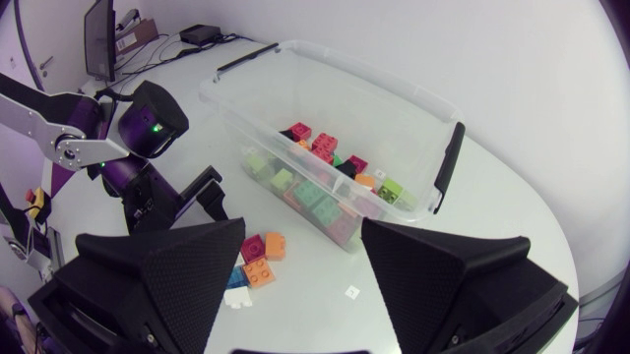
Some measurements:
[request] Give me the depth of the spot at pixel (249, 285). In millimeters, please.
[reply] Roughly 261 millimeters.
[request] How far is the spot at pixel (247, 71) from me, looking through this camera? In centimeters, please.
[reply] About 28.4 centimeters.
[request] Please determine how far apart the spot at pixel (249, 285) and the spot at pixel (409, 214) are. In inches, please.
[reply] Roughly 9.0 inches.
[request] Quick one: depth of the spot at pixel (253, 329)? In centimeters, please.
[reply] Somewhere near 22.3 centimeters.
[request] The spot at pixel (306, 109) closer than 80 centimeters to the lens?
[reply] yes
